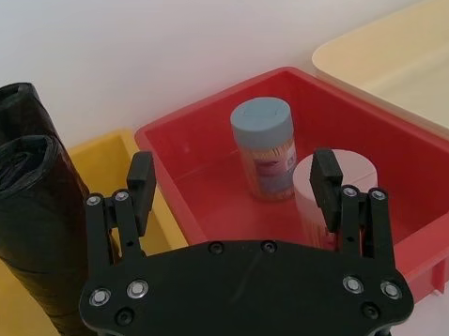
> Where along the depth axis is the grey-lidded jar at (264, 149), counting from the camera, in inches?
11.6 in.
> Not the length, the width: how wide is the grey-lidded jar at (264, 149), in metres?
0.046 m.
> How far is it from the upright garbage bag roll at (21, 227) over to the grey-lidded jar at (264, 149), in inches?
7.4 in.
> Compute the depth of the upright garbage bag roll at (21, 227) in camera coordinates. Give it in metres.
0.151 m.
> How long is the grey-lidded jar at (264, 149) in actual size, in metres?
0.090 m.
